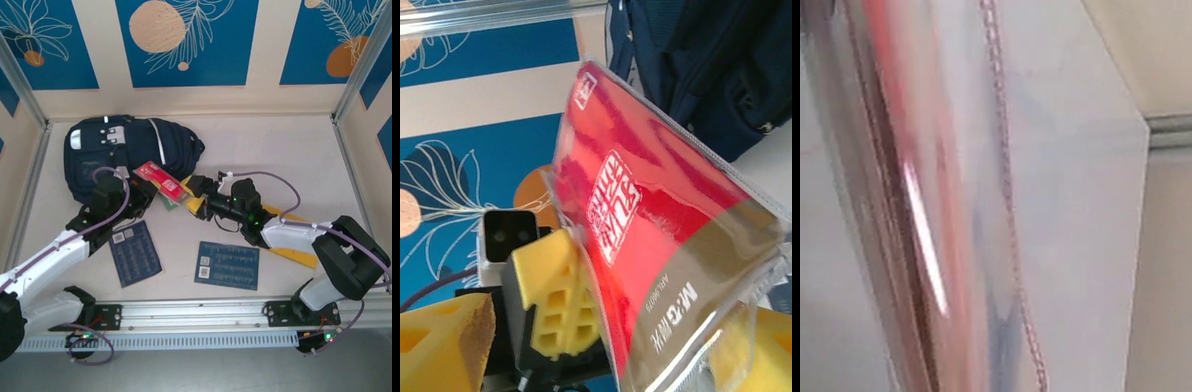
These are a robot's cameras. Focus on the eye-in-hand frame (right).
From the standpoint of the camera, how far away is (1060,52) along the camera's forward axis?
645 mm

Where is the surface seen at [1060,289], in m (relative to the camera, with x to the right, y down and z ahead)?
(0.049, 0.072, 0.618)

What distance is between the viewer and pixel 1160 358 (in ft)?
2.679

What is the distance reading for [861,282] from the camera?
1.274 ft

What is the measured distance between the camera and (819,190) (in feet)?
1.192

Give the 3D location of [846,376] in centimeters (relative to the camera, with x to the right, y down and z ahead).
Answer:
(-7.1, 8.5, 37.2)

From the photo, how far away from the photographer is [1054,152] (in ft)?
2.041

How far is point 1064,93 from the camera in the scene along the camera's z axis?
2.118 feet

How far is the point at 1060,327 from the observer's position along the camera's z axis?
615mm

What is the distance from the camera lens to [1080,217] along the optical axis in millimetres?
667

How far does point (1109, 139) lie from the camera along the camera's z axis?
0.742 meters
